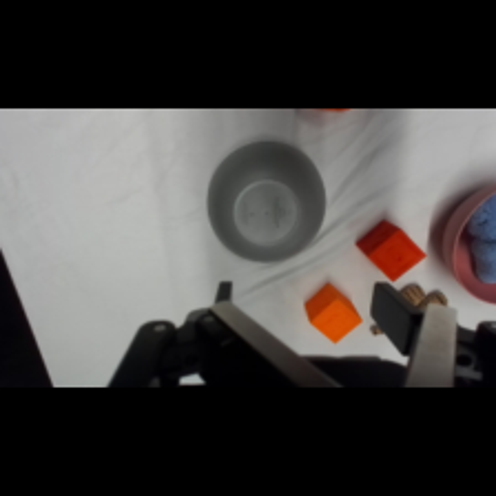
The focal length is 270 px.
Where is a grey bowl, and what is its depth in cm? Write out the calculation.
Location: (266, 200)
Opposite edges: (266, 142), (266, 260)
Size in pixels = 260 − 142 = 118 px
True size ≈ 15.9 cm
Distance = focal length × true size / size in pixels = 270 × 15.9 / 118 = 36.4 cm
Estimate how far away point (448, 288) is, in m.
0.435
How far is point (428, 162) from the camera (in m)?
0.377
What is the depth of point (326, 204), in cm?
39.8
